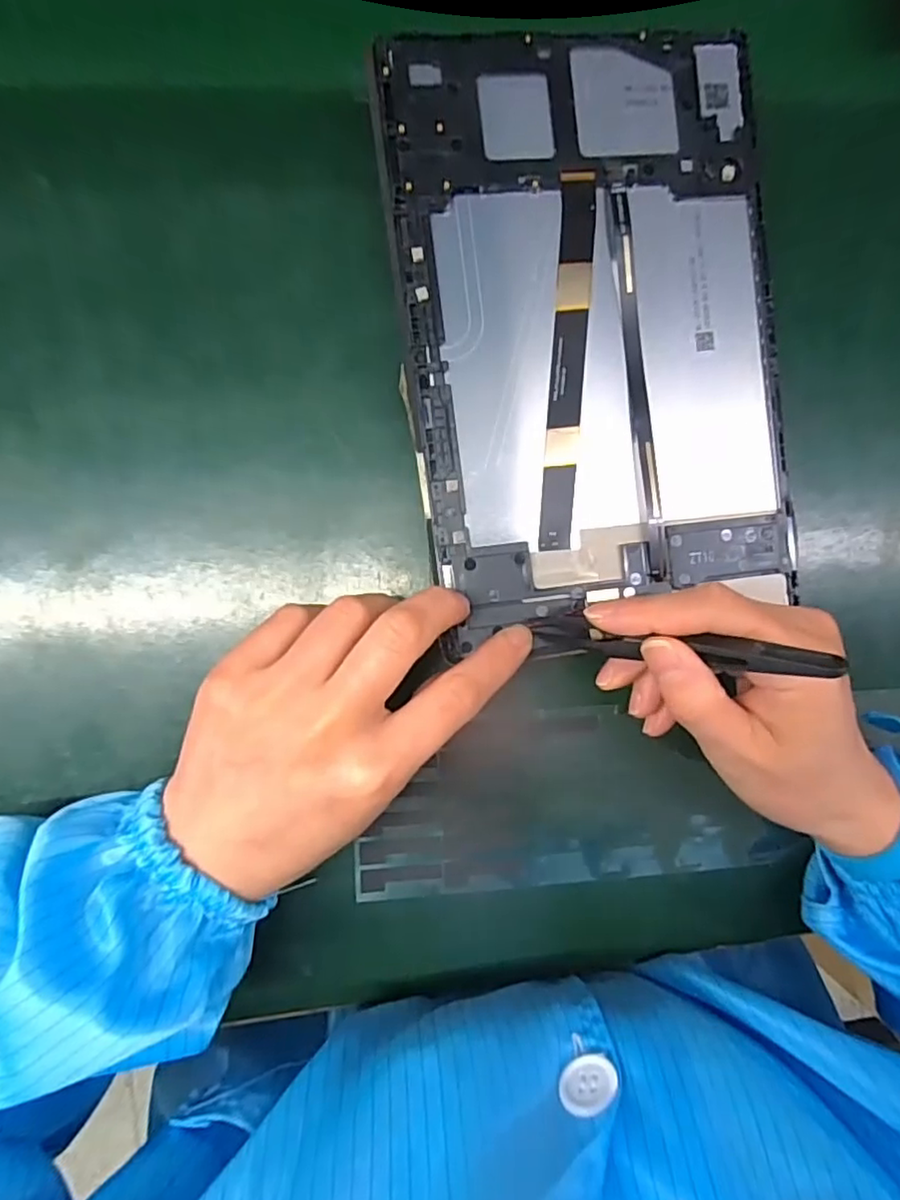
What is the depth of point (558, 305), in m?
0.25
